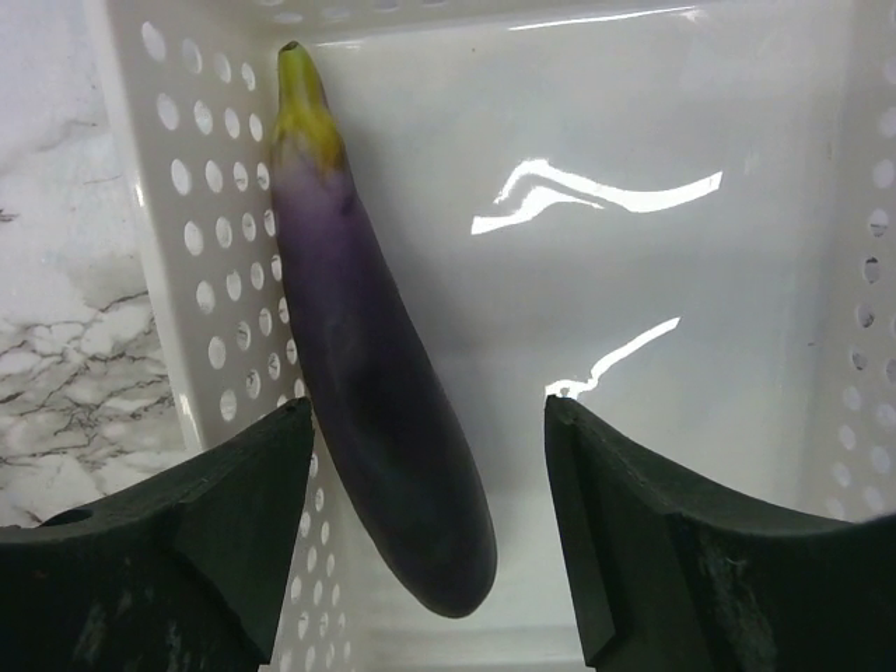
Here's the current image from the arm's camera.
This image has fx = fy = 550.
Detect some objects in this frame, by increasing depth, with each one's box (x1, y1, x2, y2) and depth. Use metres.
purple eggplant: [272, 42, 497, 617]; 0.176 m
white plastic basket: [87, 0, 896, 672]; 0.195 m

